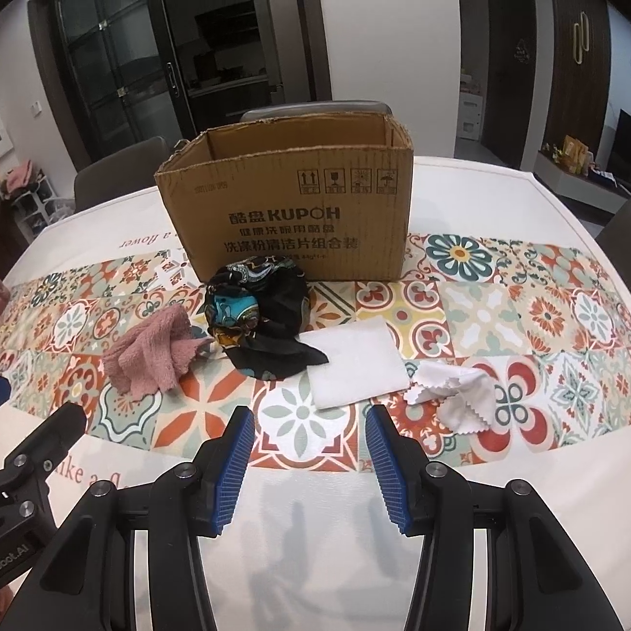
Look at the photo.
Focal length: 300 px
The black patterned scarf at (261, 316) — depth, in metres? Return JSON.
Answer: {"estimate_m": 0.278}
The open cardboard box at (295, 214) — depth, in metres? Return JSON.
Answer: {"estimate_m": 0.252}
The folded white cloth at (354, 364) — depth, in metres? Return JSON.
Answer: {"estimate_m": 0.253}
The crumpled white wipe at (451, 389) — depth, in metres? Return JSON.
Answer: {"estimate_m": 0.201}
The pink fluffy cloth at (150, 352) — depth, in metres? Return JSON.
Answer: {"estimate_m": 0.243}
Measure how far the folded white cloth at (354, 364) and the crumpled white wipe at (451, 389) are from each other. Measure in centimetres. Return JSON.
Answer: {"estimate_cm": 8.5}
